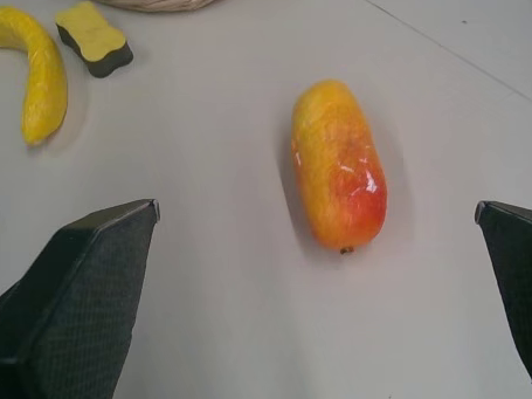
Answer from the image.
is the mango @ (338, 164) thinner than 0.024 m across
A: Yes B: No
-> B
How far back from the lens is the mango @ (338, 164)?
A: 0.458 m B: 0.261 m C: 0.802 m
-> B
